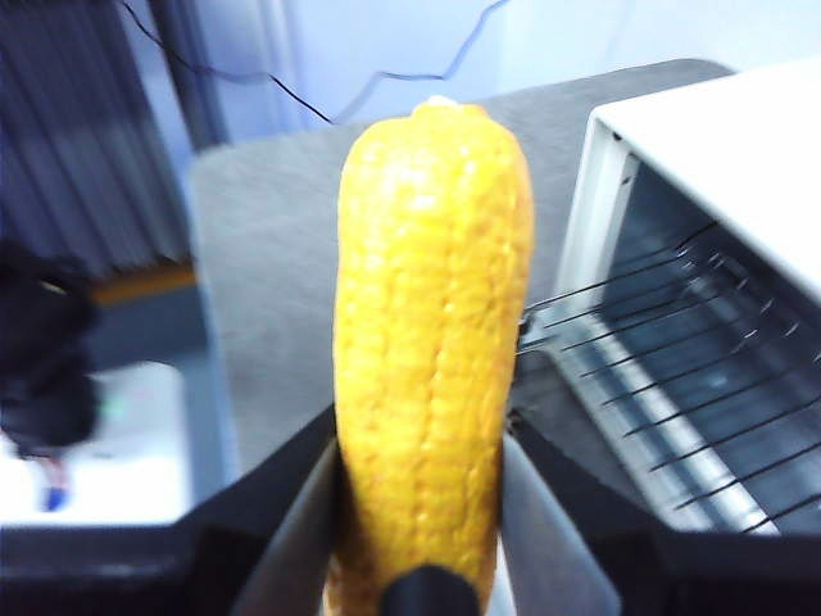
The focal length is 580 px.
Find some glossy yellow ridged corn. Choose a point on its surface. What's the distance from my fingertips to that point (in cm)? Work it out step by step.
Where the fingertips would meet: pixel (420, 417), depth ≈ 13.4 cm
Glossy yellow ridged corn: pixel (430, 334), depth ≈ 9.7 cm
Ahead = object depth − fingertip depth = 9.7 − 13.4 = -3.7 cm
Right of the fingertips ≈ 0.2 cm
Down from the fingertips ≈ -2.1 cm
Straight-line distance = √(ahead² + right² + down²) = √((-3.7)² + 0.2² + (-2.1)²) = 4.3 cm
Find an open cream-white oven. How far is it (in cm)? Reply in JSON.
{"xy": [719, 257], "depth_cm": 45.5}
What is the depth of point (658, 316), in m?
0.465
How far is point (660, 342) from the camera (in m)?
0.445
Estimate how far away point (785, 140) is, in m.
0.321
